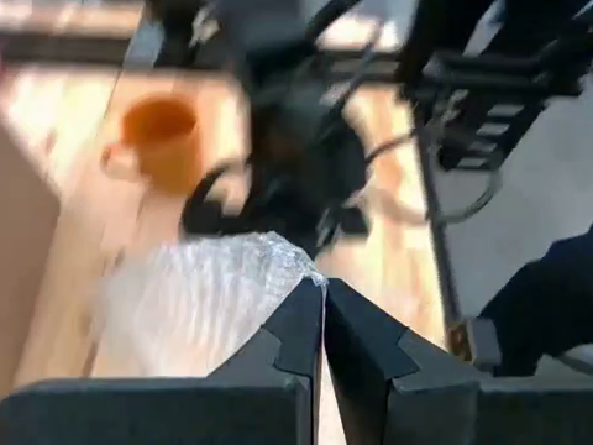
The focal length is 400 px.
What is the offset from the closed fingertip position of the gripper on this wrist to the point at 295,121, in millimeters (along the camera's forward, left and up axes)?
(189, 8, 95)

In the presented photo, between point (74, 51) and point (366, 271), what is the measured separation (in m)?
0.590

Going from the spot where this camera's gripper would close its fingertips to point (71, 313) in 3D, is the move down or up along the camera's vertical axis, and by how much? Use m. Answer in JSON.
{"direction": "down", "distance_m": 0.077}

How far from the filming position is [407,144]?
596mm

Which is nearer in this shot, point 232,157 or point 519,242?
point 232,157

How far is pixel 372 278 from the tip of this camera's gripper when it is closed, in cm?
37.1

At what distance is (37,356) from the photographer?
0.393m

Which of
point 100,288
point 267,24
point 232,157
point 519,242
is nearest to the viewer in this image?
point 267,24

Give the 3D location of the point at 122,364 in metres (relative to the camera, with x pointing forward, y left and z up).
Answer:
(0.396, 0.175, -0.143)

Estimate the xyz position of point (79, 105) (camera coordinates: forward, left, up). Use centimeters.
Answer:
(59.0, 32.4, 17.4)

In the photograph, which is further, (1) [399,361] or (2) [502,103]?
(2) [502,103]

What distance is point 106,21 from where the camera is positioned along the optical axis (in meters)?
0.703

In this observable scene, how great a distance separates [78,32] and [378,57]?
0.518m

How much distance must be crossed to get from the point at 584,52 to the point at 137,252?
682 millimetres

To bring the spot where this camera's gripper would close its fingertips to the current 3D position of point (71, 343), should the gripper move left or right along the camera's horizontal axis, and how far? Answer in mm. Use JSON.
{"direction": "left", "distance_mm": 240}

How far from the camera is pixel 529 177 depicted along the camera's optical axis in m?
1.616

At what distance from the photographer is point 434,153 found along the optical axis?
589mm

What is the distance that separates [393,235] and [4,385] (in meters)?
0.441

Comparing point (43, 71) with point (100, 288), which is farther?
point (43, 71)

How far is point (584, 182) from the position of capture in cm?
161.9

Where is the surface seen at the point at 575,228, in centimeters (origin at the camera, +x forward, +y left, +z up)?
(148.7, -103.1, -2.1)

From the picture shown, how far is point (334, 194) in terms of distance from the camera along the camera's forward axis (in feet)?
1.011

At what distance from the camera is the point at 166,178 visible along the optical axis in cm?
48.3

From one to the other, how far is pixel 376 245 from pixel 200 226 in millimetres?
218

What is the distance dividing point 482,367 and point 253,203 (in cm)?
26.3

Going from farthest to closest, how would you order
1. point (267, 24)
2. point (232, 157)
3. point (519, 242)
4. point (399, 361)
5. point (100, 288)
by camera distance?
point (519, 242)
point (232, 157)
point (100, 288)
point (267, 24)
point (399, 361)

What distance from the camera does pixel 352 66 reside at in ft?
2.204
